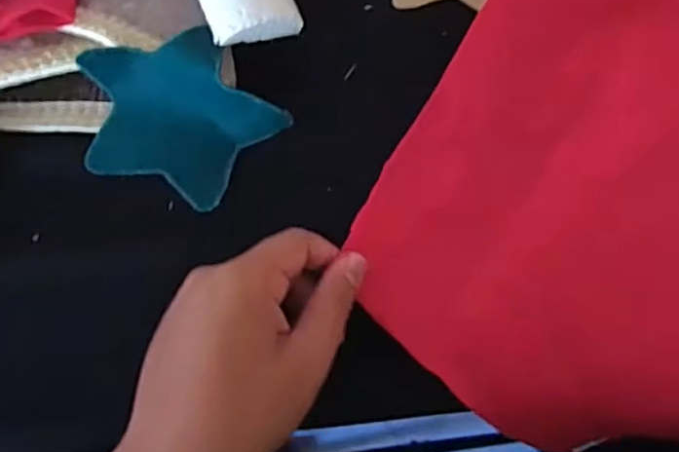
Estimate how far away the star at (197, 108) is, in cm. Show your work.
Edges: (102, 124), (290, 124)
Real span ≈ 11.0 cm
Span in the image = 290 - 102 = 188 px
Focal length ≈ 660 px
Depth = focal length * real span / span in the image = 660 * 11.0 / 188 = 38.6 cm
